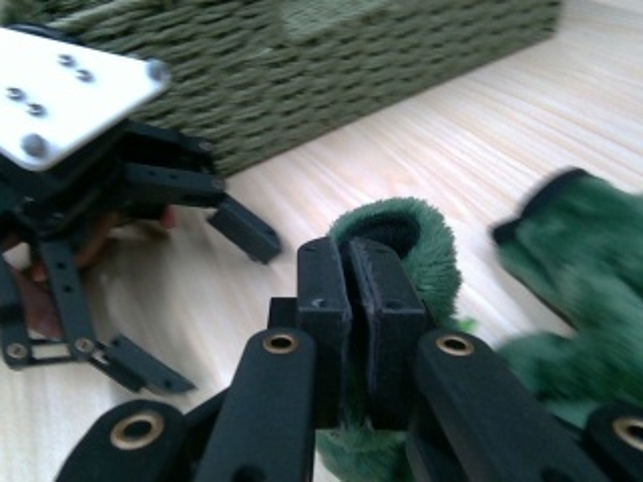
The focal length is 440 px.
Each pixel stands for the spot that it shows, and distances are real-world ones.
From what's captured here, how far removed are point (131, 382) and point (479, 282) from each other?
164 mm

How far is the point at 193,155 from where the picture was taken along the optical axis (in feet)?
0.73

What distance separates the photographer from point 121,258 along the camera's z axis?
0.26 m

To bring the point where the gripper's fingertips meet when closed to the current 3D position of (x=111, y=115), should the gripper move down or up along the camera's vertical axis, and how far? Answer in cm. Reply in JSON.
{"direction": "up", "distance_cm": 4.9}

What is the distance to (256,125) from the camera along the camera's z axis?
0.28 meters

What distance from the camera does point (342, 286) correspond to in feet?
0.28

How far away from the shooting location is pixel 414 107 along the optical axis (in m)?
0.32

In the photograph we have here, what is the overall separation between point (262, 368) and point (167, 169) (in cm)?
16.6

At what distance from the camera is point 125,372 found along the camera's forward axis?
0.17 metres

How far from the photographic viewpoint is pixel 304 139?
0.31 m

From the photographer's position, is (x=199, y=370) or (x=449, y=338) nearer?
(x=449, y=338)

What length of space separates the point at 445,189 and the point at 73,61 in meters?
0.20

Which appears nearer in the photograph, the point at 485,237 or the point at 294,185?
the point at 485,237

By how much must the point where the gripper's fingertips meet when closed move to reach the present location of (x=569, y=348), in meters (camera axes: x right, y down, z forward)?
(0.083, 0.031, 0.043)

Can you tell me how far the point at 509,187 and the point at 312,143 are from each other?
13.3 centimetres

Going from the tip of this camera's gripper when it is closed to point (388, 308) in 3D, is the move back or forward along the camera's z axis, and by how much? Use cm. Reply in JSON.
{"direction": "back", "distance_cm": 3.7}

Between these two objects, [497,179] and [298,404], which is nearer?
[298,404]

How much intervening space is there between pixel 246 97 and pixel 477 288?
0.17 m

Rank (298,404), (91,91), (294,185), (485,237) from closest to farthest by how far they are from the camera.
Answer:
(298,404) → (91,91) → (485,237) → (294,185)

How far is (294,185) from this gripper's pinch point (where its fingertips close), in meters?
0.18

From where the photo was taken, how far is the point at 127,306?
236 millimetres

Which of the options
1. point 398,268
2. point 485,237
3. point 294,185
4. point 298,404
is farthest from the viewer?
point 294,185

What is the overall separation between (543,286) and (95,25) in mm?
242

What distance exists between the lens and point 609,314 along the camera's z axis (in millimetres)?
154

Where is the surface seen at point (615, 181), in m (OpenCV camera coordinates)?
(0.161, -0.033, 0.247)

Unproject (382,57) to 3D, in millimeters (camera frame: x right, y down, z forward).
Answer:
(41, -125, 298)

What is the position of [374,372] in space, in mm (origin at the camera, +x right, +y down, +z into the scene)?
(9, 23, 78)
